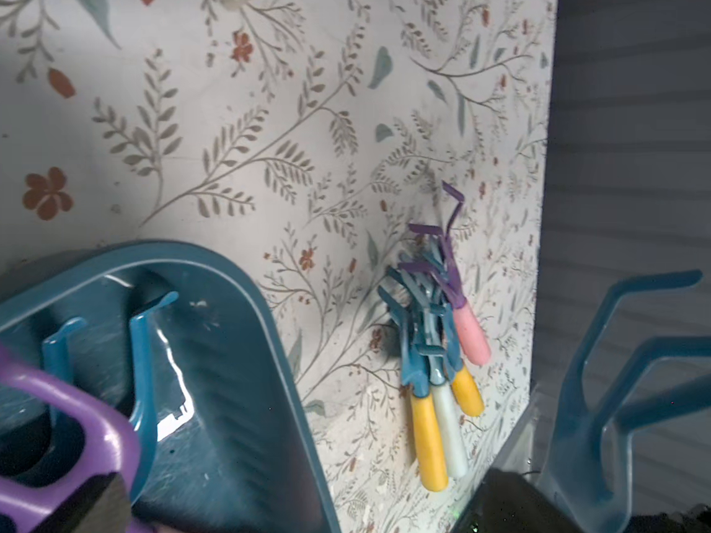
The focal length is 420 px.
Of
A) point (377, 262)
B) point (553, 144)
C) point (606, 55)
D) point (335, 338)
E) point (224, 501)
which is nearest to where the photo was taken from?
point (224, 501)

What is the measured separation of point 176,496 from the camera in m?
0.193

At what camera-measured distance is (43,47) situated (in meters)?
0.125

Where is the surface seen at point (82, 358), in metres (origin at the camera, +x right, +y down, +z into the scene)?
(-0.106, 0.033, 0.149)

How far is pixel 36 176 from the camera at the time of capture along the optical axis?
129 mm

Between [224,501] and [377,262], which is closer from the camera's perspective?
[224,501]

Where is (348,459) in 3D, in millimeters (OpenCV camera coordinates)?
(-8, 135, 317)

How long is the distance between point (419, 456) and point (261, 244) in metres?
0.261

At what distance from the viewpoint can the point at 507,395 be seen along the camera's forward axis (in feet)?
2.058

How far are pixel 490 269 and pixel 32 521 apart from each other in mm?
454

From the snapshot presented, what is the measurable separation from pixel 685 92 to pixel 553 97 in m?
0.136

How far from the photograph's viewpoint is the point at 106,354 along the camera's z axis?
156mm

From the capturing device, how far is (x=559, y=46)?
592mm

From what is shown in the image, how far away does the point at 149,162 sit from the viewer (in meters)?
0.160

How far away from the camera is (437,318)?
0.329 m

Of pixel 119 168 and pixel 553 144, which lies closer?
pixel 119 168

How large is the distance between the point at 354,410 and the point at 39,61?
0.271m

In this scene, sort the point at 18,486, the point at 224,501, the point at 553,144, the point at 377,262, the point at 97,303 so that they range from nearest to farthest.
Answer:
1. the point at 18,486
2. the point at 97,303
3. the point at 224,501
4. the point at 377,262
5. the point at 553,144

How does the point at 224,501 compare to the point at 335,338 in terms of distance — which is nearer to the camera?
the point at 224,501

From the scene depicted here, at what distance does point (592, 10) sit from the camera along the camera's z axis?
56.4 cm

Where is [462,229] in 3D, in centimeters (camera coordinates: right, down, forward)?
(9.8, -3.4, 41.7)

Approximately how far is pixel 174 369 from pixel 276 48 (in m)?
0.154

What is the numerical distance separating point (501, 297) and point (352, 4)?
0.385 metres
